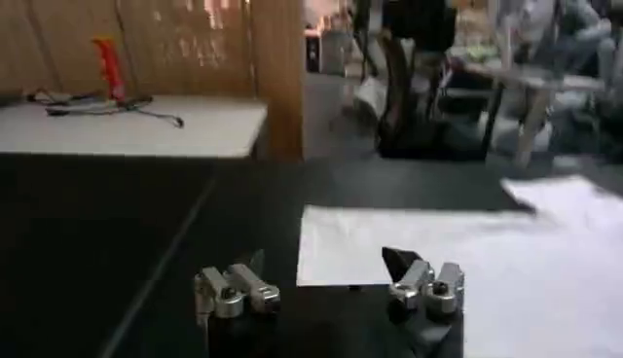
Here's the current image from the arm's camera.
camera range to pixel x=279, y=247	44.5 cm
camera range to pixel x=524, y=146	177.2 cm
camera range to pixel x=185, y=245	44.5 cm
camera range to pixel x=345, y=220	50.1 cm
